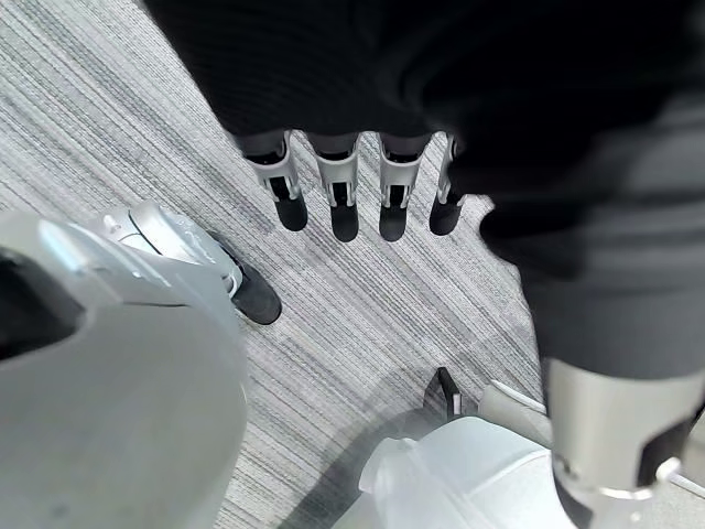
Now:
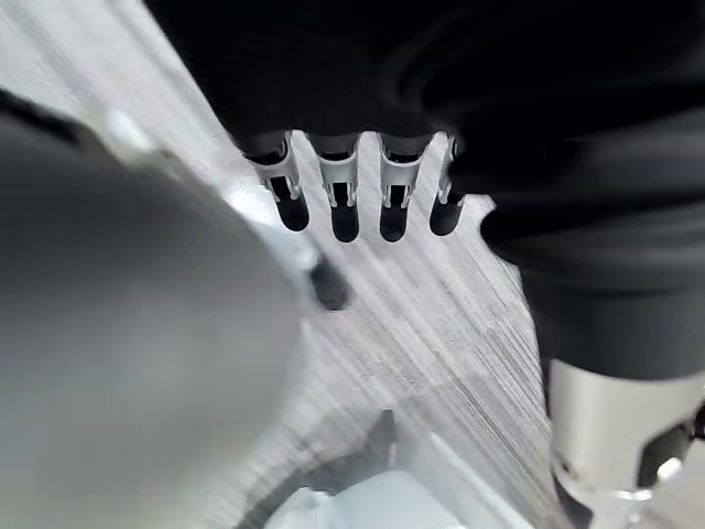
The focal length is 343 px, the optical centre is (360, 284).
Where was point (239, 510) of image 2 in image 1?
[317, 471]
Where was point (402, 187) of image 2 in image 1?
on the gripper
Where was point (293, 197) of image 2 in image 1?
on the gripper
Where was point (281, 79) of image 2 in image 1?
on the gripper
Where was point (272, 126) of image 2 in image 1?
on the gripper
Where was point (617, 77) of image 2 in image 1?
on the gripper
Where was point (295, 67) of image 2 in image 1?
on the gripper
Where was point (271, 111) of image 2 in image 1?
on the gripper
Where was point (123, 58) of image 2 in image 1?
hidden
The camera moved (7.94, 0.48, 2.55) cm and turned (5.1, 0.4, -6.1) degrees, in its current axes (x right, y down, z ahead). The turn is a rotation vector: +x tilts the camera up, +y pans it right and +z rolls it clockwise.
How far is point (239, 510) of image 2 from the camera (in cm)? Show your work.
In image 1: (317, 471)
Lens distortion: small
Corrected for the turn = (317, 471) rotated by (-5.1, -0.4, 6.1) degrees = (290, 507)
Disparity in x = 290 - 239 = 51 px
Pixels from centre = 290 - 360 = -70 px
Depth = (focal length * move right - pixels from centre * move ahead) / disparity = (343 * 7.94 - (-70) * 2.55) / 51 = (2723.42 - (-178.5)) / 51 = 2901.92 / 51 = 56.9 cm
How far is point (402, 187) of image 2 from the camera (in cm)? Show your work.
In image 1: it moves with the camera, so can't triangulate
Estimated depth: about 15.7 cm
